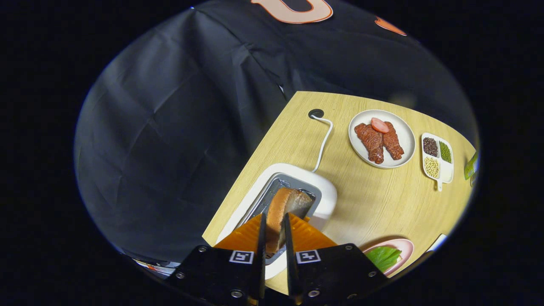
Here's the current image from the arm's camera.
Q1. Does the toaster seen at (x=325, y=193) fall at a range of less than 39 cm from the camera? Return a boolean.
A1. True

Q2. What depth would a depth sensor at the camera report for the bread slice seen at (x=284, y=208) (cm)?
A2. 12.8

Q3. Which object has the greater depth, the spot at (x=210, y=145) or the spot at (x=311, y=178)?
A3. spot at (x=210, y=145)

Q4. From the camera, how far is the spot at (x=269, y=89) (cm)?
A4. 77.3

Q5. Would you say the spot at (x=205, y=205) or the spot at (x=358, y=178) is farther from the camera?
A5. spot at (x=205, y=205)

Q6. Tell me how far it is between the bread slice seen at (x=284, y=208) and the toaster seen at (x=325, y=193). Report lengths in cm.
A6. 6.1

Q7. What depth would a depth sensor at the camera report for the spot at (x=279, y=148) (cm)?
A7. 45.6

